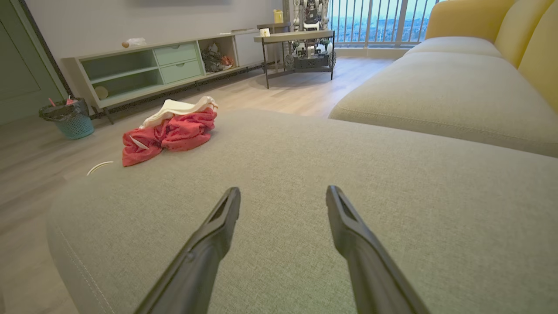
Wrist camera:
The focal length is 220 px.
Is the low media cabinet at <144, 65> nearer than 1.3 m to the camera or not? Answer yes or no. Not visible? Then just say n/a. no
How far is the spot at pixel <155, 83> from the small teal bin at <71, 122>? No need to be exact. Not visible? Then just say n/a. around 0.8 m
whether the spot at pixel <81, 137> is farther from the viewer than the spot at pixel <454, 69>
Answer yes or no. yes
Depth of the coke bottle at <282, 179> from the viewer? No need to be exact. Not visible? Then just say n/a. n/a
